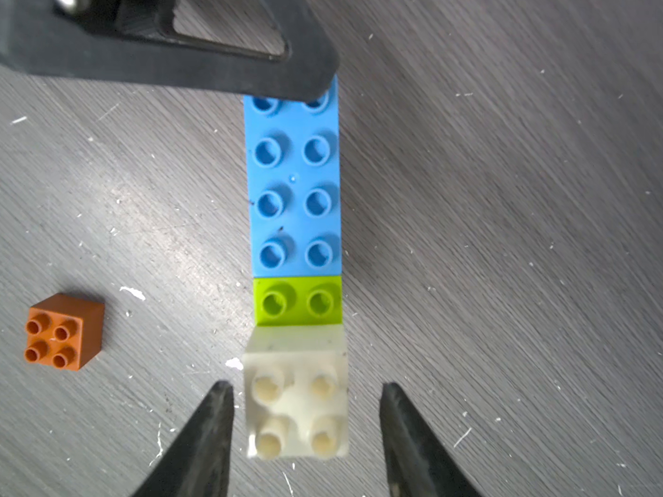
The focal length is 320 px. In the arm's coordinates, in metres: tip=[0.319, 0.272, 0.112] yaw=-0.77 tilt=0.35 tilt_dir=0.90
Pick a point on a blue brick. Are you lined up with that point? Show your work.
Blue brick: at (290, 129)
Spot straight below the gripper: (339, 399)
Gap right in the picture ≈ -0.016 m
Gap up in the picture ≈ 0.075 m
Picture right, in the arm's axes = (cos(yaw), sin(yaw)) = (cos(-0.77), sin(-0.77)) = (0.718, -0.696)
Picture up, in the arm's axes = (-sin(yaw), cos(yaw)) = (0.696, 0.718)
Move = gap right * picture right + gap up * picture up = -0.016 * (0.718, -0.696) + 0.075 * (0.696, 0.718) = (0.041, 0.065) m
Target = tip + move = (0.319, 0.272) + (0.041, 0.065) = (0.360, 0.337) m
Length of the move = sqrt(0.041^2 + 0.065^2) = 0.077 m
Lined up (within 0.02 m)? 0.077 >= 0.02, so no
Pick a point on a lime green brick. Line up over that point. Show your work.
Lime green brick: at (293, 301)
Spot straight below the gripper: (339, 399)
Gap right in the picture ≈ -0.015 m
Gap up in the picture ≈ 0.023 m
Picture right, in the arm's axes = (cos(yaw), sin(yaw)) = (cos(-0.77), sin(-0.77)) = (0.718, -0.696)
Picture up, in the arm's axes = (-sin(yaw), cos(yaw)) = (0.696, 0.718)
Move = gap right * picture right + gap up * picture up = -0.015 * (0.718, -0.696) + 0.023 * (0.696, 0.718) = (0.005, 0.027) m
Target = tip + move = (0.319, 0.272) + (0.005, 0.027) = (0.324, 0.299) m
Length of the move = sqrt(0.005^2 + 0.027^2) = 0.027 m
Lined up already (within 0.02 m)? 0.027 >= 0.02, so no
